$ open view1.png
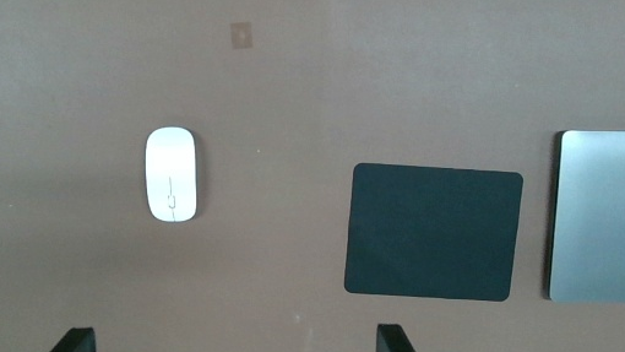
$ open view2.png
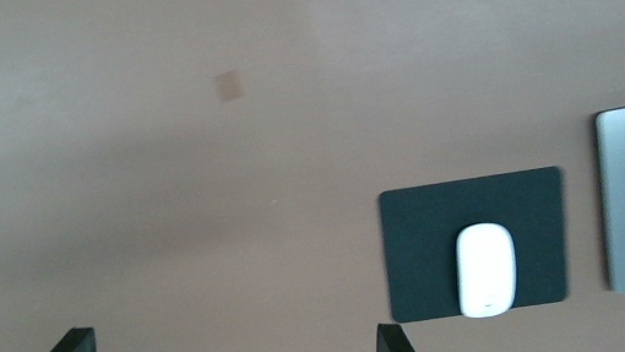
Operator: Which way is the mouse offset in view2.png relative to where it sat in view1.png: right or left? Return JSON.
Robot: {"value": "right"}
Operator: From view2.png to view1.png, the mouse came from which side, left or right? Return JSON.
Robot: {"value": "right"}
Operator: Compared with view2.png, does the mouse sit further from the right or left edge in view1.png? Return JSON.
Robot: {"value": "right"}
